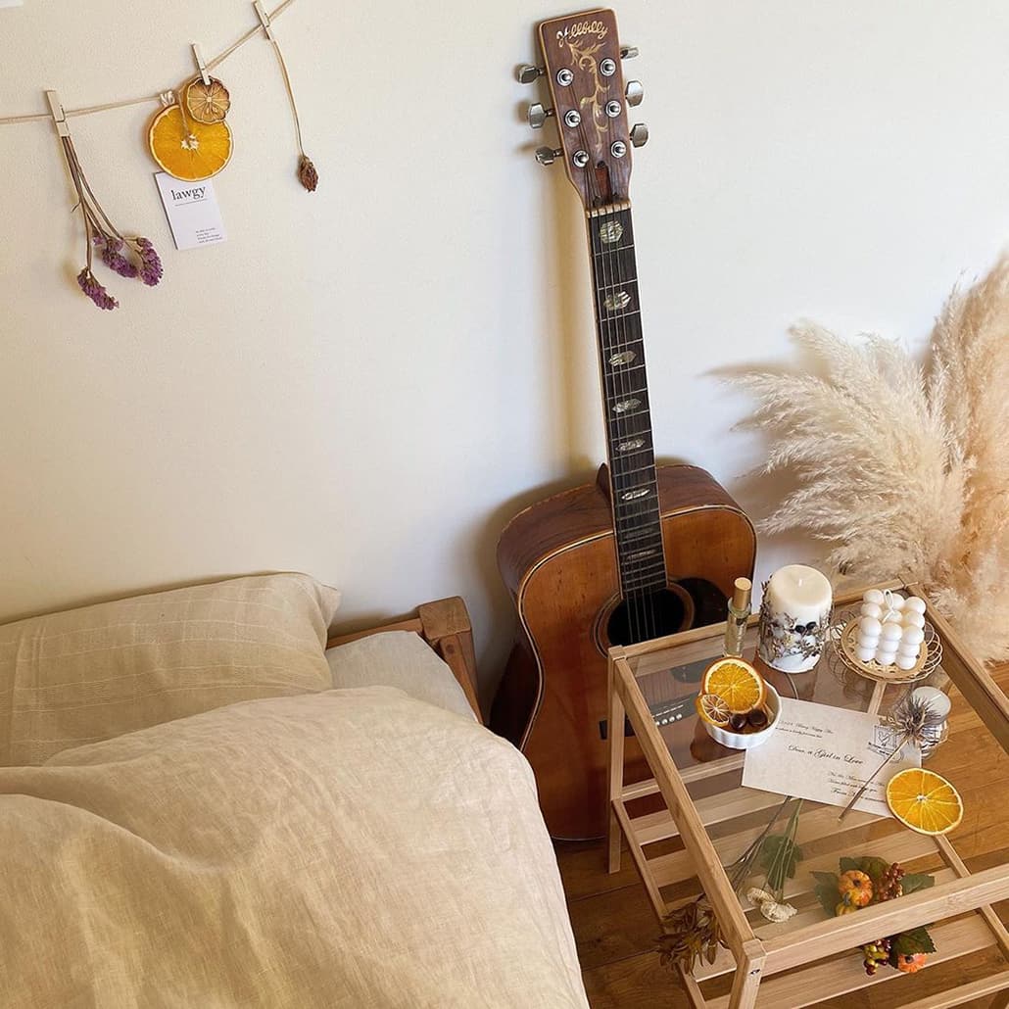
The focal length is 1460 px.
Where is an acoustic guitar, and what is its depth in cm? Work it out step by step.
Position in the image: (630, 506)
Edge pixels: (600, 834), (605, 10)
Size in pixels = √((605 - 600)² + (834 - 10)²) = 824 px
Actual size ≈ 93.7 cm
Distance = focal length · actual size / size in pixels = 1460 · 93.7 / 824 = 166.0 cm
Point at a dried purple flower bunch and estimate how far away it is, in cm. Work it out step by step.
Position in the image: (107, 241)
Edge pixels: (61, 138), (117, 306)
Size in pixels = √((117 - 61)² + (306 - 138)²) = 177 px
Actual size ≈ 17.1 cm
Distance = focal length · actual size / size in pixels = 1460 · 17.1 / 177 = 141.1 cm
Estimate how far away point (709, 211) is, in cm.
154.9
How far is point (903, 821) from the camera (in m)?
1.437
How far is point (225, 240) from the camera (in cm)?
143.9
